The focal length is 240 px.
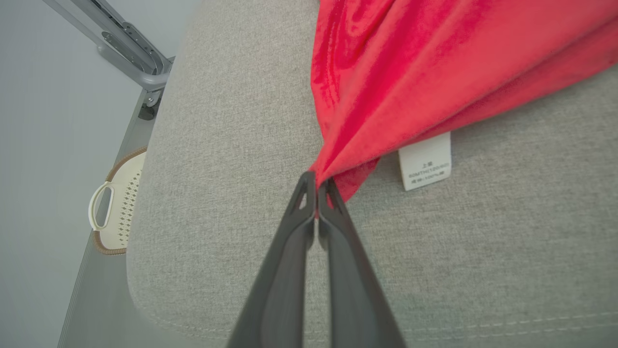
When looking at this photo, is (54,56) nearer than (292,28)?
No

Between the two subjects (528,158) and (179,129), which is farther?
(179,129)

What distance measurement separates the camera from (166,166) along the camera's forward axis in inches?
8.42

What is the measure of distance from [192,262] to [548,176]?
229 millimetres

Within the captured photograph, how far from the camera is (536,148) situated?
12.6 cm

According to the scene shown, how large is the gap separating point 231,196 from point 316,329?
103 mm

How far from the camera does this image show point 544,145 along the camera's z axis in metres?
0.125

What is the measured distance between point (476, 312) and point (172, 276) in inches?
7.83

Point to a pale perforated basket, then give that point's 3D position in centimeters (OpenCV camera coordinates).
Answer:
[118,203], at (-45.8, 9.1, 55.3)

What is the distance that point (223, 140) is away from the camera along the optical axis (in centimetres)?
19.7

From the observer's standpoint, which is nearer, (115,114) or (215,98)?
(215,98)

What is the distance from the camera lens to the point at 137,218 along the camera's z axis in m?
0.213

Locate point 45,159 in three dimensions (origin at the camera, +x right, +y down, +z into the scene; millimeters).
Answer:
(-615, -14, 518)

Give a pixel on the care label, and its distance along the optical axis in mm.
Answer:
[426,162], 127 mm

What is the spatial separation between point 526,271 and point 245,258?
6.29 inches

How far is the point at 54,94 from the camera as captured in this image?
55.3 cm

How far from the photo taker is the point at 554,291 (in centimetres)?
10.9

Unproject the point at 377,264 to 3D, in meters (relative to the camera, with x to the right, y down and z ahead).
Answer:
(0.039, 0.057, 0.134)

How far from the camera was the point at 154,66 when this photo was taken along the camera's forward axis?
841 mm
